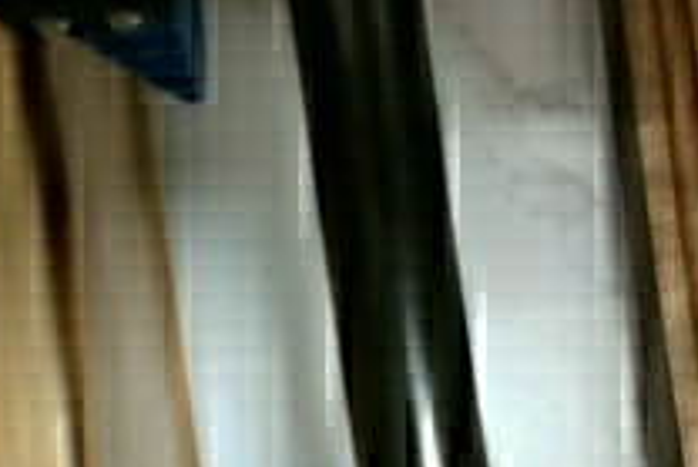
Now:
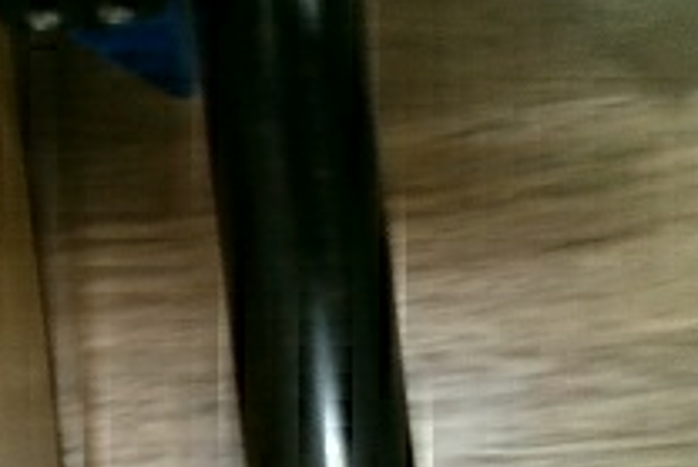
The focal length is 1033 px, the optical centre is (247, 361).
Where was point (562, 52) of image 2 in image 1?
out of view
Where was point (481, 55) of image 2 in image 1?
out of view
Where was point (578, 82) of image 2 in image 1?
out of view
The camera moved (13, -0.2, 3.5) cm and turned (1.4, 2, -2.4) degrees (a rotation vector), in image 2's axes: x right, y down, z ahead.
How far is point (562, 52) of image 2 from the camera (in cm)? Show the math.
In image 1: out of view, so can't triangulate
Estimated depth ≈ 19.6 cm
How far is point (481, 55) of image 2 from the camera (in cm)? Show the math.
In image 1: out of view, so can't triangulate
Estimated depth ≈ 19.7 cm
